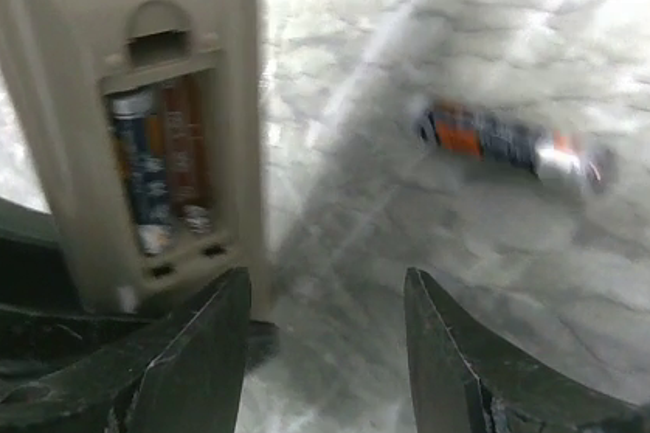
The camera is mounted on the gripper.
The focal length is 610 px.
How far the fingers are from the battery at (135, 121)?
approximately 60 millimetres
